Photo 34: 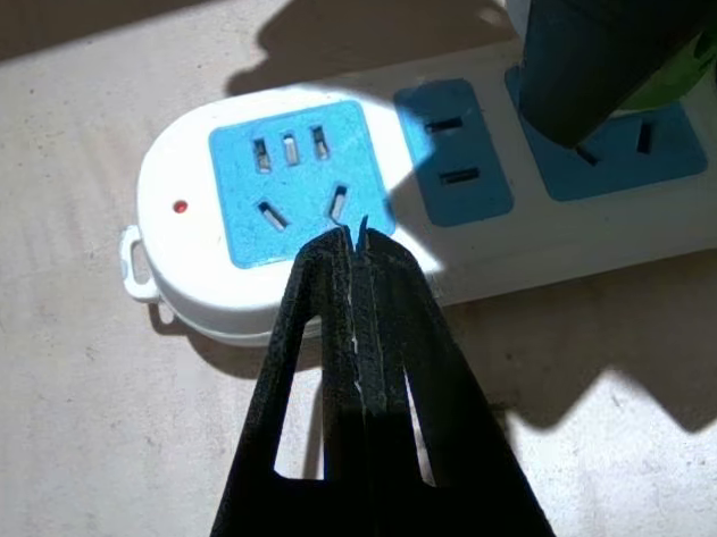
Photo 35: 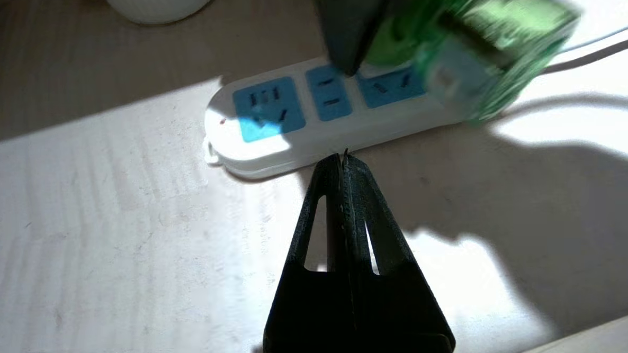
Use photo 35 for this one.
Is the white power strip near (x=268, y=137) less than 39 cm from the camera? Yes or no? Yes
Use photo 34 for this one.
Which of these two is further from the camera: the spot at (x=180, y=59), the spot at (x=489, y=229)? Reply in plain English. That's the spot at (x=180, y=59).
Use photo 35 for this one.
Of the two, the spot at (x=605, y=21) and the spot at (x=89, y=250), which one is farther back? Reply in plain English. It's the spot at (x=605, y=21).
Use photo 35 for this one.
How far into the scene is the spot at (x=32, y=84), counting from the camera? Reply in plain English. The camera is 24.5 cm from the spot at (x=32, y=84).
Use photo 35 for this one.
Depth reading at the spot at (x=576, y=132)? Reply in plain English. That's 20.3 cm.
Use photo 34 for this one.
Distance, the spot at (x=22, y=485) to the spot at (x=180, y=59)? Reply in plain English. Best guess: 13.5 cm.
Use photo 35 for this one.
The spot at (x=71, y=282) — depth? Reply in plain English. It's 18.3 cm away.
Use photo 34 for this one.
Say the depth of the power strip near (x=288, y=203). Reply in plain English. The depth is 15.3 cm.
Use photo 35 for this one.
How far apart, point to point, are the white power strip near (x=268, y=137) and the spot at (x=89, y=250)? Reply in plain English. Straight line: 11.9 cm.
